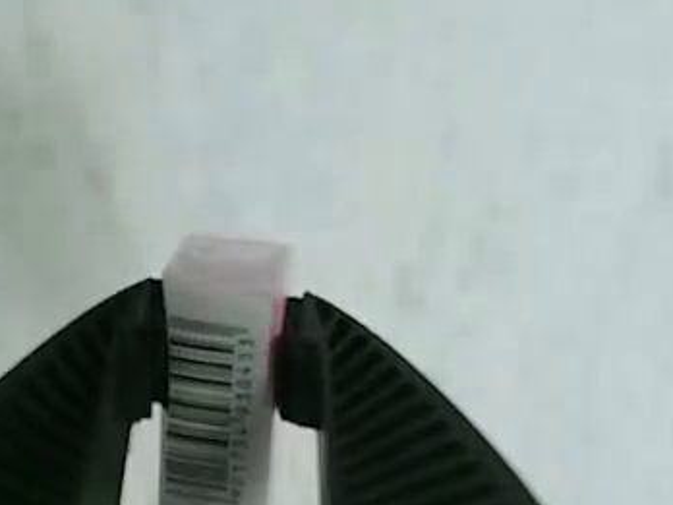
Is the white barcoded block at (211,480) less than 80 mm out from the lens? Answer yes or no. No
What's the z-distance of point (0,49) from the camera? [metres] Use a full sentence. From where the picture was taken, point (0,49) is about 0.212 m away.
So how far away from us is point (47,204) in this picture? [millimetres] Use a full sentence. Point (47,204) has a depth from the camera of 215 mm.
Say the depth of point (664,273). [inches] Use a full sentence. The camera sees point (664,273) at a depth of 9.3 in.
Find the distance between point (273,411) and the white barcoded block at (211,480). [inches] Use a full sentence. The white barcoded block at (211,480) lies at a distance from point (273,411) of about 0.6 in.
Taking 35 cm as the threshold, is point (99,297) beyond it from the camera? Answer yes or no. No
